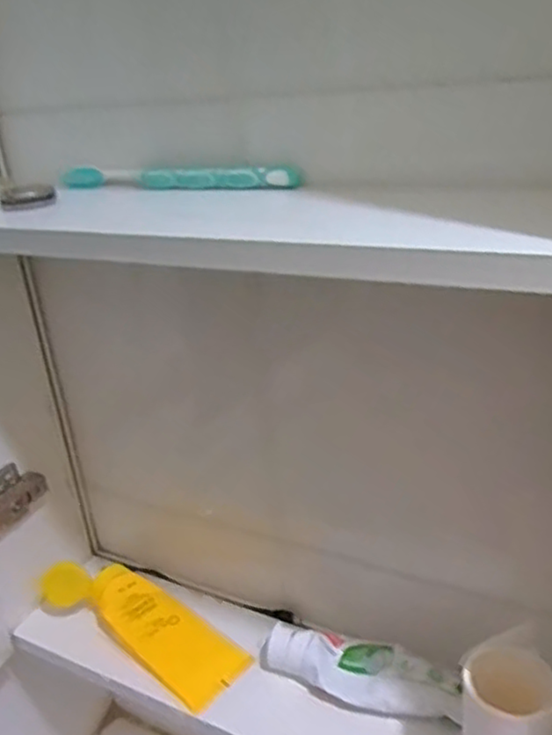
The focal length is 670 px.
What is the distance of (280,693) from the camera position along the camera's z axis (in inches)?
20.32

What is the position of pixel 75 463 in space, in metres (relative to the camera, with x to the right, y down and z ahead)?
(-0.201, 0.096, 0.678)

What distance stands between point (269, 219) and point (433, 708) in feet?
1.141

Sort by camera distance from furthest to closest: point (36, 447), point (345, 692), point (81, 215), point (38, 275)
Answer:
1. point (36, 447)
2. point (38, 275)
3. point (345, 692)
4. point (81, 215)

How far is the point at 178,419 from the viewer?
71.3cm

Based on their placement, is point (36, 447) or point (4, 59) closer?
point (4, 59)

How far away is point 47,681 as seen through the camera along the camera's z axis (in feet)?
2.307

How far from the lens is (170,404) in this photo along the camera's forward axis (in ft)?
2.317

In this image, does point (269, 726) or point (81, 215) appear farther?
point (269, 726)

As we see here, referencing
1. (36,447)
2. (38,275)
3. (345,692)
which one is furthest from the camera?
(36,447)

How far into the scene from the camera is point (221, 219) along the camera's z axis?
43.6cm

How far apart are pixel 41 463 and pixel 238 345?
0.743ft

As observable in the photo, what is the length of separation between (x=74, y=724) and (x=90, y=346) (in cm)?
42.9

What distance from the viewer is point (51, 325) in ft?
1.992

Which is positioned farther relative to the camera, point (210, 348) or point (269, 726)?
point (210, 348)

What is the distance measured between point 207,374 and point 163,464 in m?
0.106

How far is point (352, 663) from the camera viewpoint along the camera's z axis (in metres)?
0.507

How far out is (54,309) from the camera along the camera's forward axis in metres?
0.601

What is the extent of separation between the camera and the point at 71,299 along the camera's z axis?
0.610 metres

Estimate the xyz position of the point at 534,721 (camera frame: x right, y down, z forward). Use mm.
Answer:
(137, 187, 361)

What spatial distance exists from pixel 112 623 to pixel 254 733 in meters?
0.157

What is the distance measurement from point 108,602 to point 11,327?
0.250 m

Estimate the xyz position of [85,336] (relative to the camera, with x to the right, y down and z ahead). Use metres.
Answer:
(-0.180, -0.030, 0.637)
